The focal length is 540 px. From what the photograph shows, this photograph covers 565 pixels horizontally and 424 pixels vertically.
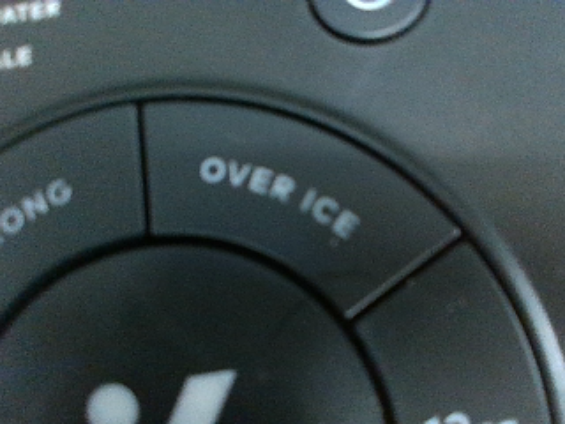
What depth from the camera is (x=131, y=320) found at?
4.9 cm

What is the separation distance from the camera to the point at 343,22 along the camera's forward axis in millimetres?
53

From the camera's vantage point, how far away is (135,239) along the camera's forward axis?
0.051 metres

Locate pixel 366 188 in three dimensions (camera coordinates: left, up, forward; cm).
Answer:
(-0.7, 0.2, 5.0)

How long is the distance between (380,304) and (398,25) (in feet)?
0.088

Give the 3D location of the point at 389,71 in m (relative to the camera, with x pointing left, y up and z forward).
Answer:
(-0.009, 0.013, 0.052)

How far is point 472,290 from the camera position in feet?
0.158

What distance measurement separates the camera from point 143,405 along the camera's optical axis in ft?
0.157

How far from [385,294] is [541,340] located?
0.014 m

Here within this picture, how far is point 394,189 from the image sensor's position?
50 mm

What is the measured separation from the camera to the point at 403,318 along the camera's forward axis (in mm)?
48

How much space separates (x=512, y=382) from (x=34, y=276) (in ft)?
0.143

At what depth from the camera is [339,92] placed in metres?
0.052

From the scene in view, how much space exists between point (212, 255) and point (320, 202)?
0.036 feet

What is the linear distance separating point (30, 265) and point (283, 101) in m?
0.028

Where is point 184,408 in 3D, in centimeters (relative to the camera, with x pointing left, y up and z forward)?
(0.9, -1.7, 4.8)

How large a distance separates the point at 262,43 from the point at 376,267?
25mm

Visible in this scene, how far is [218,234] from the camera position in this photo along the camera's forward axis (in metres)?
0.050
